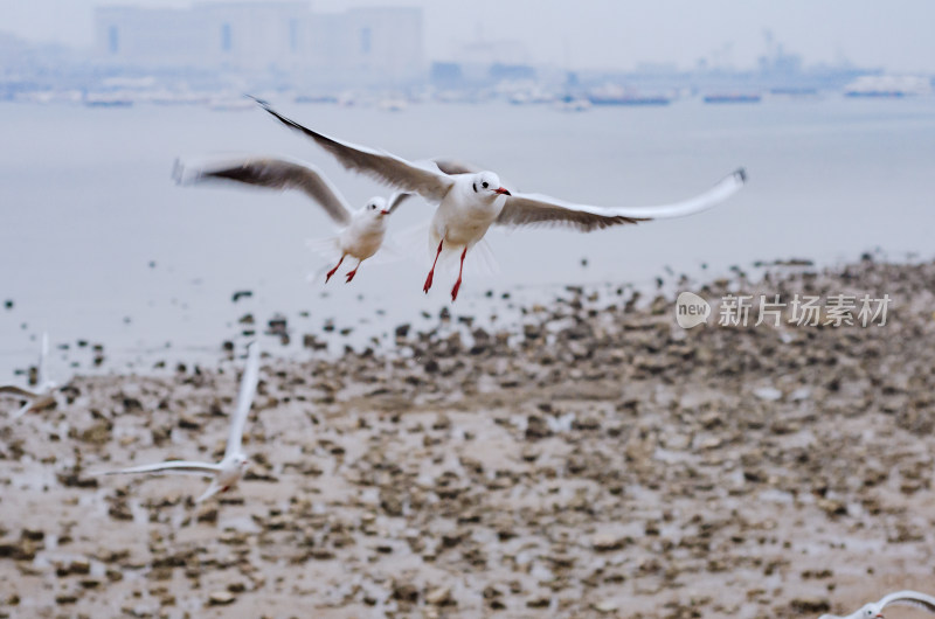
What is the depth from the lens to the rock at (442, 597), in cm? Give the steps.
Opposite edges: (425, 600), (455, 600)
True size across the line of sight ≈ 34.0 cm
Size in the image = 455 - 425 = 30 px
Focal length ≈ 1200 px
Distance = focal length × true size / size in the image = 1200 × 34.0 / 30 = 1360.0 cm
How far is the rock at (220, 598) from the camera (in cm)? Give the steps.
Opposite edges: (208, 599), (236, 597)
True size across the line of sight ≈ 31.0 cm
Size in the image = √((236 - 208)² + (599 - 597)²) = 28 px
Distance = focal length × true size / size in the image = 1200 × 31.0 / 28 = 1328.6 cm
